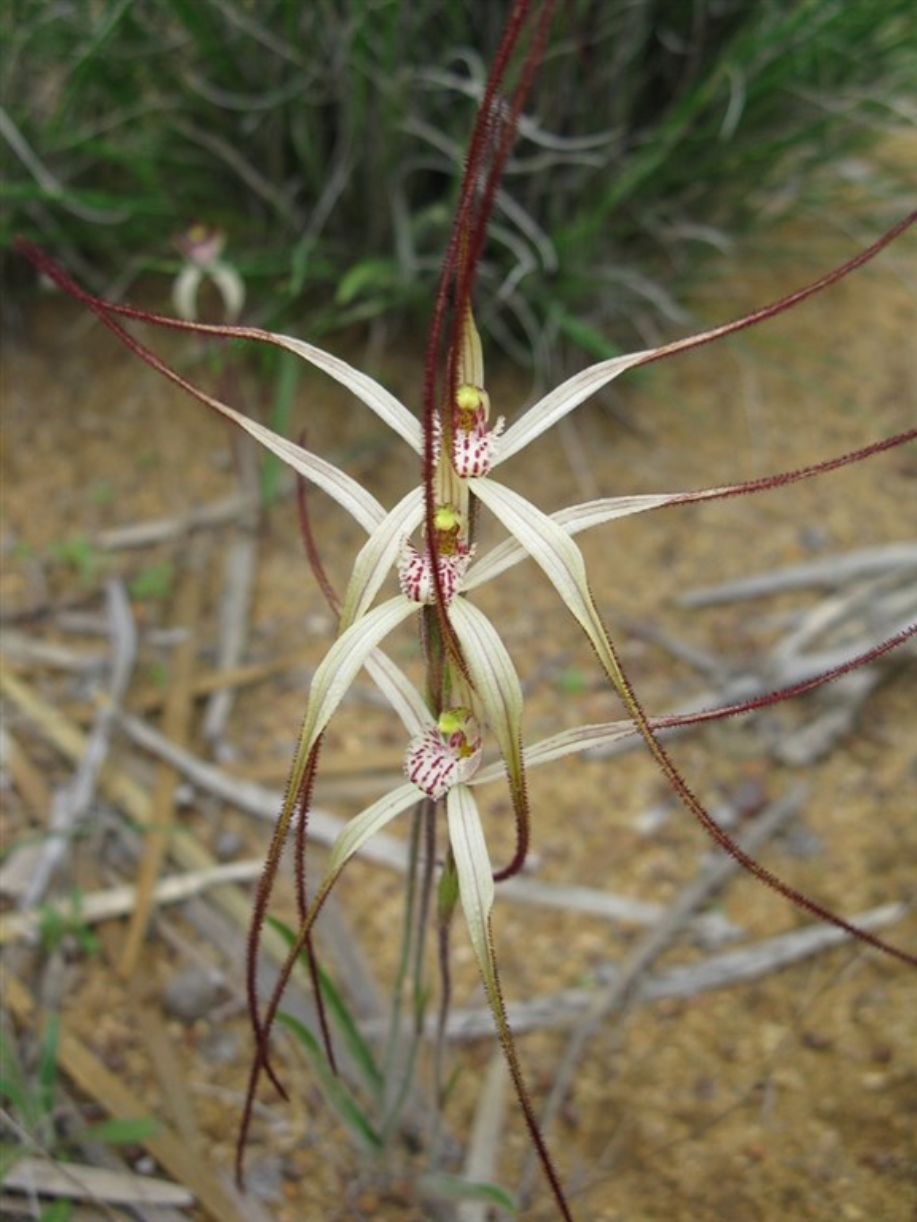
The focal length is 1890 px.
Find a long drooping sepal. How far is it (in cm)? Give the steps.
Location: (487, 957)
Edges: (452, 791), (567, 1221)
Apparent size = √((567 - 452)² + (1221 - 791)²) = 445 px
Physical size ≈ 10.0 cm
Depth = focal length × physical size / apparent size = 1890 × 10.0 / 445 = 42.5 cm
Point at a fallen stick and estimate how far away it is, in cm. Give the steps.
Location: (671, 980)
Edges: (365, 1033), (909, 909)
Apparent size = √((909 - 365)² + (1033 - 909)²) = 558 px
Physical size ≈ 18.9 cm
Depth = focal length × physical size / apparent size = 1890 × 18.9 / 558 = 64.0 cm
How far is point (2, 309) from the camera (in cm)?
83.4
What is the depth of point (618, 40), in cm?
80.2
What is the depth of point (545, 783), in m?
0.720
